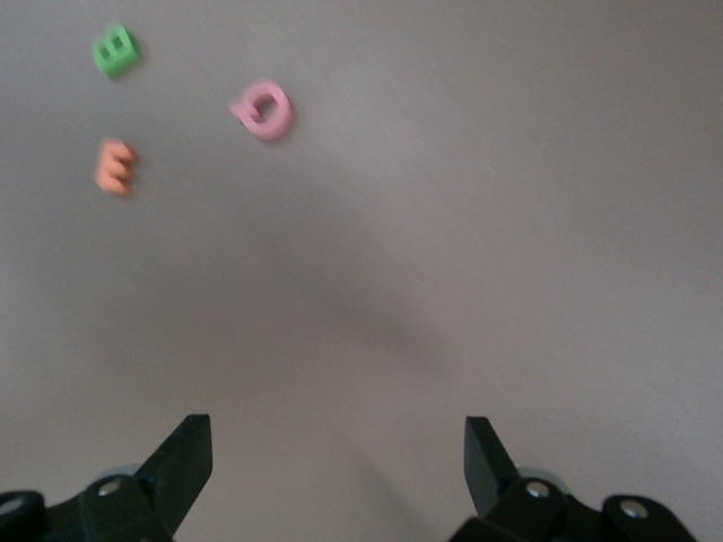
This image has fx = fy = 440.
(1) Estimate, in the real 3D scene, the distance from point x=19, y=431 to point x=139, y=62. (Unit: millimetres) Return JSON.
Solution: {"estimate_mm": 281}
(2) Give the depth of point x=139, y=62 relative to the camera. (Unit: millimetres) Return JSON.
Solution: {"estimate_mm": 302}
(3) Give me the range from the camera to point x=415, y=75. (Unit: millimetres) Return JSON.
Solution: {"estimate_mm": 251}
(4) what depth is point x=35, y=433 at
(Unit: millimetres) Return JSON.
Solution: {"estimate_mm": 315}
(5) How much deeper does point x=19, y=431 sit in the image than point x=507, y=385 (millimetres)? Return JSON.
Solution: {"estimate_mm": 87}
(6) Distance between point x=131, y=437 and point x=35, y=433 please
(Unit: millimetres) Return JSON.
Solution: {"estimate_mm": 85}
